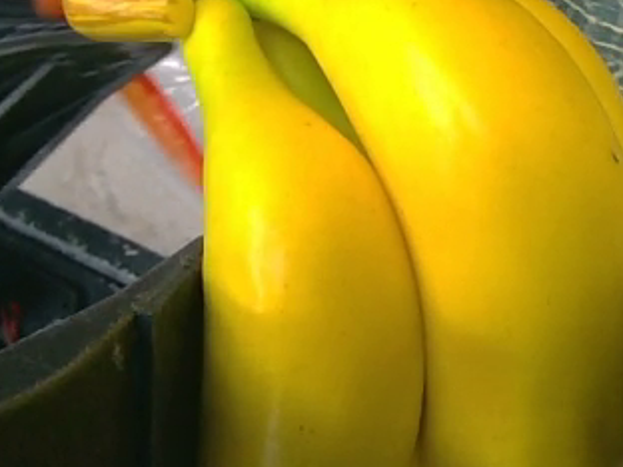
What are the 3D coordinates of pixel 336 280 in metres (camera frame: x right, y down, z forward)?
(0.004, 0.006, 0.108)

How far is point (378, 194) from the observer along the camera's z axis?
0.372 ft

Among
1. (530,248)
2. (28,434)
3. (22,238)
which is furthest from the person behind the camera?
(22,238)

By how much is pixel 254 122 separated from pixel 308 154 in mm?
10

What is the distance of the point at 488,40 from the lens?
4.30 inches

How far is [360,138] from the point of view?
119 millimetres

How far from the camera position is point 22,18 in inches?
9.17

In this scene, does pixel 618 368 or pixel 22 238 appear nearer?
pixel 618 368

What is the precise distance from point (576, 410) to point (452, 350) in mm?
19

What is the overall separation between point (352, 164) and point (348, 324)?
0.076 feet

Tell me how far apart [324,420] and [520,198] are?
3.9cm

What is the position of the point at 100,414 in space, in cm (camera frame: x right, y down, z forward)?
(-2.3, 2.0, 9.4)

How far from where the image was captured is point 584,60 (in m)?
0.128

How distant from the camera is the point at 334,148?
11.5 centimetres

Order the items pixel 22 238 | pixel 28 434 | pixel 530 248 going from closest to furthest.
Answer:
pixel 28 434, pixel 530 248, pixel 22 238

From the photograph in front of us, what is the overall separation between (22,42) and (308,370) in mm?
164

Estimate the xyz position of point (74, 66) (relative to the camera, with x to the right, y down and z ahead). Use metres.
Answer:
(-0.070, -0.051, 0.246)

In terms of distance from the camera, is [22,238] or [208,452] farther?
[22,238]

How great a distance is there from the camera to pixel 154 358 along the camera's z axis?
4.23 inches

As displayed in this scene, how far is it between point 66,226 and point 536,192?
1.759 feet

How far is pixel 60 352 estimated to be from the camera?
95 millimetres

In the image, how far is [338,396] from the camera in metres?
0.107

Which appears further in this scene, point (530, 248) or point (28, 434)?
point (530, 248)
